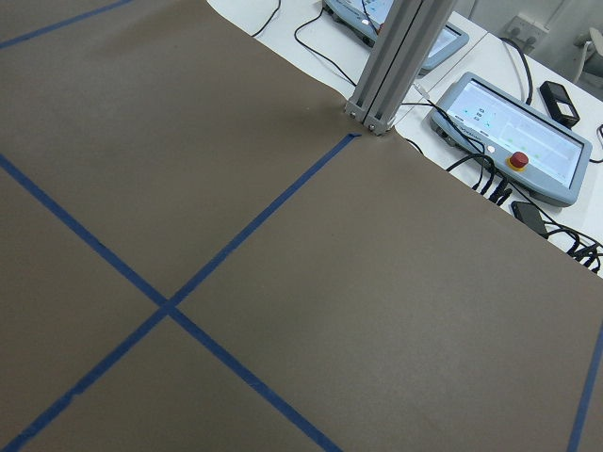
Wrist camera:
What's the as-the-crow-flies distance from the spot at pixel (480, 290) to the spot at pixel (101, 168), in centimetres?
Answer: Estimated: 45.7 centimetres.
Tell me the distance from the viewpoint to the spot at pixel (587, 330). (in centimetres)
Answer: 52.2 centimetres or so.
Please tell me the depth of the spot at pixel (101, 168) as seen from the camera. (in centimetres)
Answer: I'd estimate 48.1 centimetres.
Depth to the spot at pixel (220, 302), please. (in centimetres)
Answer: The camera is 42.8 centimetres from the spot at pixel (220, 302).
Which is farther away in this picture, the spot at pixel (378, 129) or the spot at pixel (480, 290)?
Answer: Looks like the spot at pixel (378, 129).
